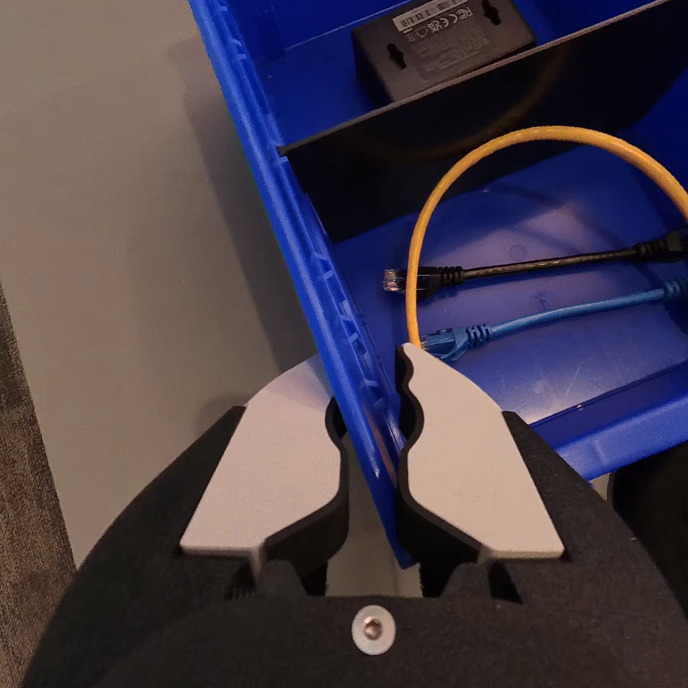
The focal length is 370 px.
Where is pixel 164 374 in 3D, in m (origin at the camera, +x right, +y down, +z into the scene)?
(-0.096, 0.018, 0.212)

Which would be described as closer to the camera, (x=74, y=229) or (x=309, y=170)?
(x=309, y=170)

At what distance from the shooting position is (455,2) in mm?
204

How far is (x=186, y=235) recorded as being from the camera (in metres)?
0.23

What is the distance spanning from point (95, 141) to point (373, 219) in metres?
0.18

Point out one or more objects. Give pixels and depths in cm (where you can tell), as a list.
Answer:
- blue bin (300, 235)
- yellow ethernet cord (533, 135)
- black divider (557, 88): 15.5 cm
- black switch (443, 50): 20.0 cm
- beige table (105, 169): 24.7 cm

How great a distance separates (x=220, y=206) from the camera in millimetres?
230

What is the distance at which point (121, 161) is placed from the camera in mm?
246

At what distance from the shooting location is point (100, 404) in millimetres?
213

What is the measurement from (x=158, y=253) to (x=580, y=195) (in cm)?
23.9

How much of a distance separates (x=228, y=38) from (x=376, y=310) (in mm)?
119

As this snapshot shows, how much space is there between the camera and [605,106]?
17.6 centimetres

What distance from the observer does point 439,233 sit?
20.4cm

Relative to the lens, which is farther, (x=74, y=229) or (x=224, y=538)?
(x=74, y=229)

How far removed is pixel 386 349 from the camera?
194 millimetres

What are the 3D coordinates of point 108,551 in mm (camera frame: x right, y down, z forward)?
(-39, 35, 63)

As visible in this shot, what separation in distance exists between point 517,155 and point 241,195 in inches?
6.06
